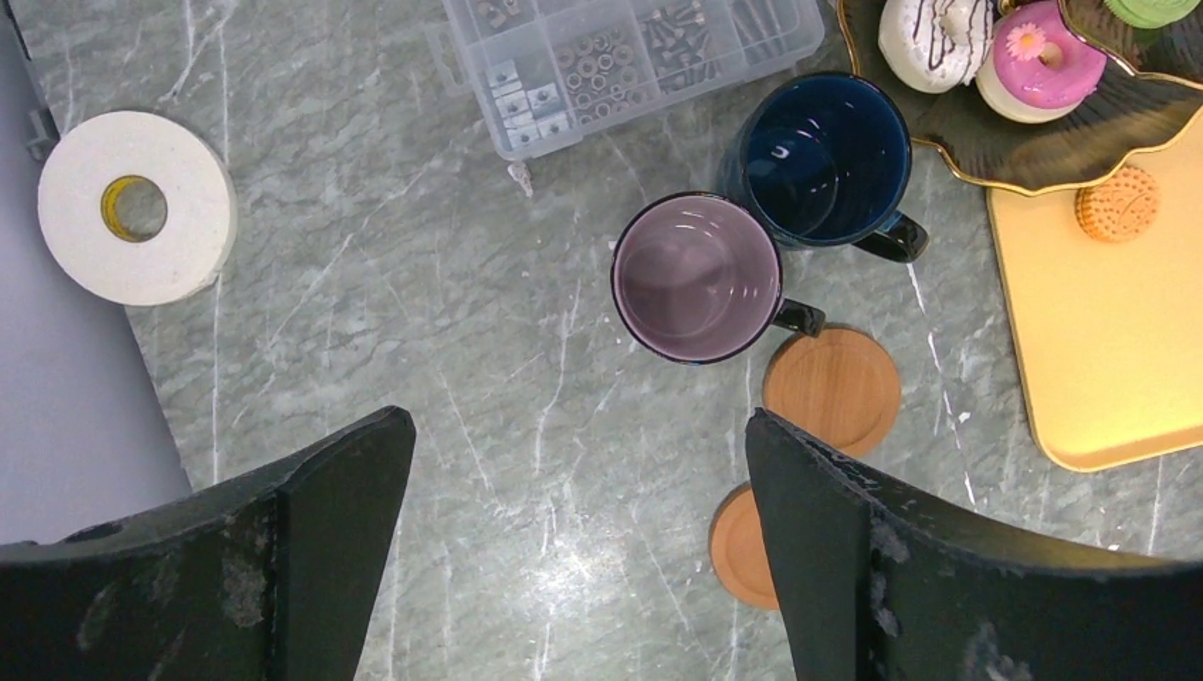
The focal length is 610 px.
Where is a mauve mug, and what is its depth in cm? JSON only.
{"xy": [695, 273], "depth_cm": 39.9}
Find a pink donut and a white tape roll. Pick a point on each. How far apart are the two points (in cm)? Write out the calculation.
Pink donut: at (1050, 88), depth: about 35.6 cm
White tape roll: at (126, 148), depth: about 38.1 cm
Gap across the image: about 56.4 cm
Depth gap = 38.1 - 35.6 = 2.5 cm
Distance = sqrt(gap across the image^2 + depth gap^2) = sqrt(56.4^2 + 2.5^2) = 56.5 cm
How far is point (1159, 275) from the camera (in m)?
0.402
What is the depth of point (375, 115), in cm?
39.1
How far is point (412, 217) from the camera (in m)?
0.396
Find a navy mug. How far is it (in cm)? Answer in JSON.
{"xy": [816, 159], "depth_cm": 38.6}
